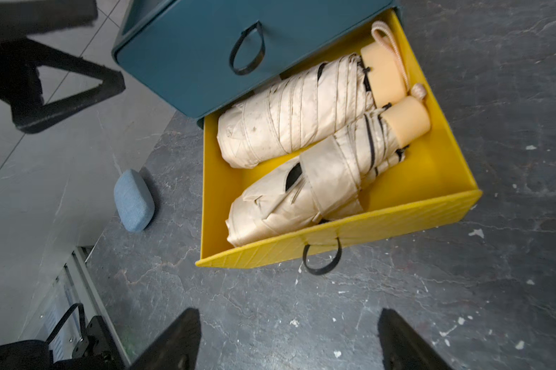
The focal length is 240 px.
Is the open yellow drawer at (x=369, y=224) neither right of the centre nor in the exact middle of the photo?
no
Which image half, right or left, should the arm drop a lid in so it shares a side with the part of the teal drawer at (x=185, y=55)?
left
